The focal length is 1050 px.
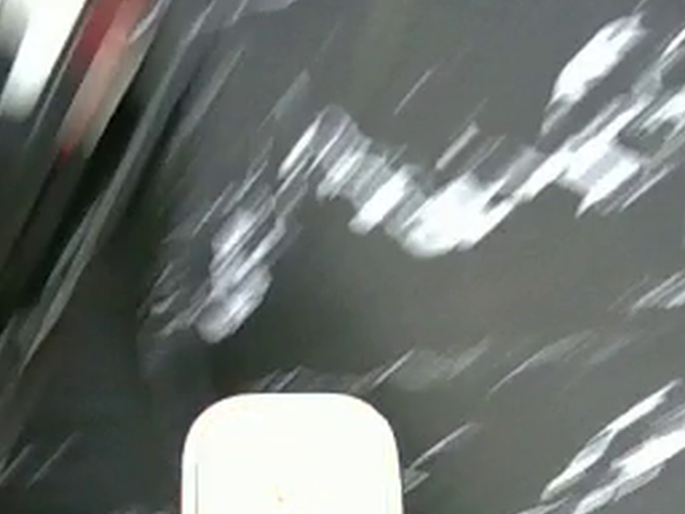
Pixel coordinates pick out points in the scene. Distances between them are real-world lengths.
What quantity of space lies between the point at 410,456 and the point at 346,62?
0.126 metres

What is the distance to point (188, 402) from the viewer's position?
291 mm

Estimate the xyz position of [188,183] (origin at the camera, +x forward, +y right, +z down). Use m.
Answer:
(0.316, -0.046, -0.021)

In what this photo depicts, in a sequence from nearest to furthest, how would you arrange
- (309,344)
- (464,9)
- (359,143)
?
(309,344) → (359,143) → (464,9)

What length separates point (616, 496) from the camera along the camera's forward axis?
30.5cm

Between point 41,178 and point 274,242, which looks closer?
point 41,178

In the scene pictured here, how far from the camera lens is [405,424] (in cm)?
30.1

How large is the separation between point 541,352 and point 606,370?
0.068 feet

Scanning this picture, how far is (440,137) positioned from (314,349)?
0.266ft

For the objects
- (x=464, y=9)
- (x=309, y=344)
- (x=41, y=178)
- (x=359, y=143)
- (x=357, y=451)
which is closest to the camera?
(x=357, y=451)

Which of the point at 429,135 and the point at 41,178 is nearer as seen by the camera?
the point at 41,178

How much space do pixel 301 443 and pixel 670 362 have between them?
0.722ft

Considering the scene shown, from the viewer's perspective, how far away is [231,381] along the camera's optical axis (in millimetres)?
296

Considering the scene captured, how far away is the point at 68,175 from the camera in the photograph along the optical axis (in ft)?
0.516

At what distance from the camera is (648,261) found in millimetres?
335

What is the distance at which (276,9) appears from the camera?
0.343m

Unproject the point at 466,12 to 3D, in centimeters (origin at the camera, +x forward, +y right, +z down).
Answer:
(35.5, 4.0, -7.8)

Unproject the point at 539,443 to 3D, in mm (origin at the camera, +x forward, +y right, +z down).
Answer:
(306, 58, 55)

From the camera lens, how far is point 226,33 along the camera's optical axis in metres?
0.336

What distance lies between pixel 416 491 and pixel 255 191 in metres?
0.101

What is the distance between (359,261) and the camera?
317 millimetres

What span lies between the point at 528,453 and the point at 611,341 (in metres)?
0.046

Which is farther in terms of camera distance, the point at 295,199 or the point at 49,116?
the point at 295,199
